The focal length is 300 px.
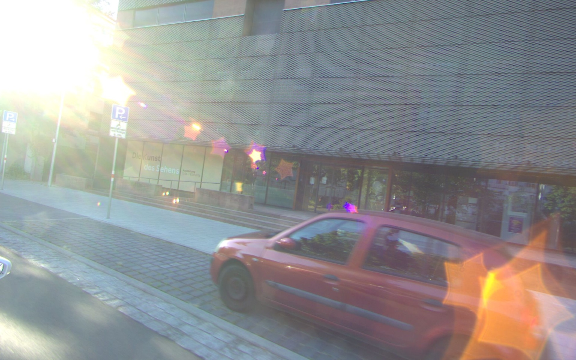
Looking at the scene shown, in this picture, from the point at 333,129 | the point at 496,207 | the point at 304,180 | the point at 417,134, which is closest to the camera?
the point at 417,134

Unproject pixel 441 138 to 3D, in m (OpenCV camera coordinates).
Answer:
(5.86, -1.85, 11.43)

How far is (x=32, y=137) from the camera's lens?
18.3 m

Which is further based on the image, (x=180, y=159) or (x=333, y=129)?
(x=180, y=159)

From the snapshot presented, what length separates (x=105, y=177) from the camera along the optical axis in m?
19.0

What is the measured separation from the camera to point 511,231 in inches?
448

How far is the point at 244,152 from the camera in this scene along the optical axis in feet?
51.3

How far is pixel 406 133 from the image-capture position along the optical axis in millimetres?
11937

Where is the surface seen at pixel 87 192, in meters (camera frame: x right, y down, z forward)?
(-10.48, 0.20, 15.35)

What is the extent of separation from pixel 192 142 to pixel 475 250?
47.2 ft

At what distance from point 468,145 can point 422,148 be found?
62.5 inches

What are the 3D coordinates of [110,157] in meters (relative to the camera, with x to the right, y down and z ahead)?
(-11.50, -1.90, 19.00)

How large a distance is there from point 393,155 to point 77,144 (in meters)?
25.9

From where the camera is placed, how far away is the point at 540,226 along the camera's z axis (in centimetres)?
1435

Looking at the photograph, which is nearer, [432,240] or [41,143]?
[432,240]

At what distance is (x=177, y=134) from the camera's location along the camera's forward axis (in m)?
18.5

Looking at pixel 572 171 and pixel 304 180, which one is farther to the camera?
pixel 304 180

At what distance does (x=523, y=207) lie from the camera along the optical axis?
36.8 feet

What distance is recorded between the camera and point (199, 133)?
15.8 metres

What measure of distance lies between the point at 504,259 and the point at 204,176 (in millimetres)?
15602

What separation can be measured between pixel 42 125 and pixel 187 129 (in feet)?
37.6

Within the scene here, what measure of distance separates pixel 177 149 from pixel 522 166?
1621cm

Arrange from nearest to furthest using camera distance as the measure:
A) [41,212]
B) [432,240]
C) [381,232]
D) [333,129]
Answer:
[432,240] → [381,232] → [41,212] → [333,129]
